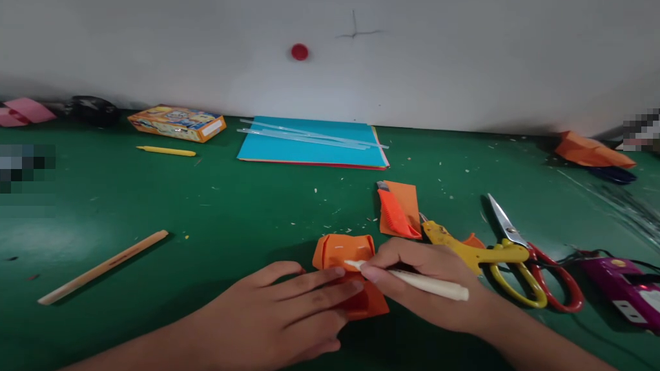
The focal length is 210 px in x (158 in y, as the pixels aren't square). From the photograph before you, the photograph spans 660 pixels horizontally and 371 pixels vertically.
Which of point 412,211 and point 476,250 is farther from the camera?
point 412,211

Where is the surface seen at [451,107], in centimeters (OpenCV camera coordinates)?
(31.8, -27.1, 53.9)

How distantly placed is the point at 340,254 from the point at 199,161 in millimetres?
343

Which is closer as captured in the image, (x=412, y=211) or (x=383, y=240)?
(x=383, y=240)

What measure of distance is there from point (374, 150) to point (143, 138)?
49.3cm

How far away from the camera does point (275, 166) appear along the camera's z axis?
0.40 m

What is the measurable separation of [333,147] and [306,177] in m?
0.13

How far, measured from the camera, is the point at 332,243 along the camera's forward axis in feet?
0.78

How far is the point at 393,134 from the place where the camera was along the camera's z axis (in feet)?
1.82

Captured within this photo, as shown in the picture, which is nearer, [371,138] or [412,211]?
[412,211]

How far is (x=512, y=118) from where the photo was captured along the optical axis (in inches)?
22.96

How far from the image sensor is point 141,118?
1.297 ft

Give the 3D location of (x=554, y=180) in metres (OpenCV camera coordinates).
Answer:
(0.512, -0.016, 0.478)

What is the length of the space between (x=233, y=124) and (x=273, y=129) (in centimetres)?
9.5

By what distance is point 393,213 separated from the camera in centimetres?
33.3

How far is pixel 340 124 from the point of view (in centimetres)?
53.9

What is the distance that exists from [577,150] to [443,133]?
0.32 meters

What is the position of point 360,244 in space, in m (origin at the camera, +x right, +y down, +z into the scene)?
(0.036, 0.091, 0.243)

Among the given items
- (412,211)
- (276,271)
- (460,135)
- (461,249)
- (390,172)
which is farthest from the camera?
(460,135)

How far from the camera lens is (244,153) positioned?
0.41 meters

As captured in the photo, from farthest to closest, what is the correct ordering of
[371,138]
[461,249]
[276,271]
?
[371,138] > [461,249] > [276,271]

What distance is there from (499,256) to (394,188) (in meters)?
0.19

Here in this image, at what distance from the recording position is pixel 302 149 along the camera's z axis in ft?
1.45
